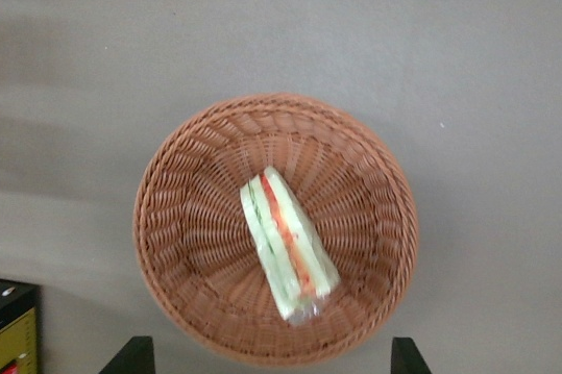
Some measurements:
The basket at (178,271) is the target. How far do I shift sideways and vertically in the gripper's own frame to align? Left: 13.1 centimetres / down: 6.2 centimetres
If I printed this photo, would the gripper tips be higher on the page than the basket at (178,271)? No
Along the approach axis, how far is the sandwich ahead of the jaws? 21.2 centimetres
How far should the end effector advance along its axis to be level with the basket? 28.9 centimetres
